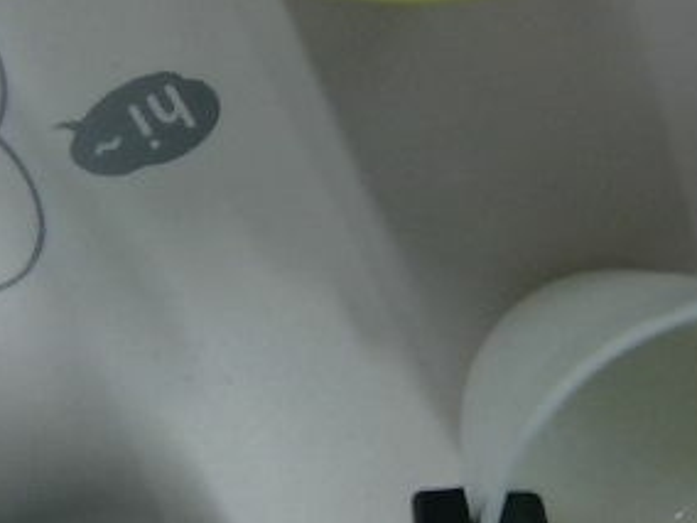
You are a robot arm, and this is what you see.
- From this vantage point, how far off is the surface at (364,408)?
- In this image, the depth of the surface at (364,408) is roughly 225 mm.
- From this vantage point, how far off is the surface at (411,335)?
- In this image, the depth of the surface at (411,335) is roughly 222 mm.
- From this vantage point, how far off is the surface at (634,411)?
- In this image, the depth of the surface at (634,411) is roughly 213 mm.
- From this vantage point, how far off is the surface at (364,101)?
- In this image, the depth of the surface at (364,101) is roughly 210 mm.
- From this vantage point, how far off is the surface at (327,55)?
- In this image, the depth of the surface at (327,55) is roughly 207 mm.
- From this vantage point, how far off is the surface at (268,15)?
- In this image, the depth of the surface at (268,15) is roughly 204 mm.
